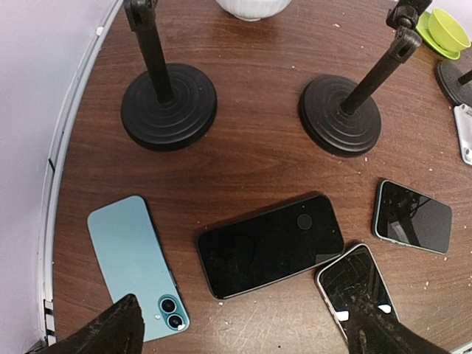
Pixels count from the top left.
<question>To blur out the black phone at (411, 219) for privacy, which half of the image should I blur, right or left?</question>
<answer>right</answer>
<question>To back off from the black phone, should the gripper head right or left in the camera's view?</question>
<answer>left</answer>
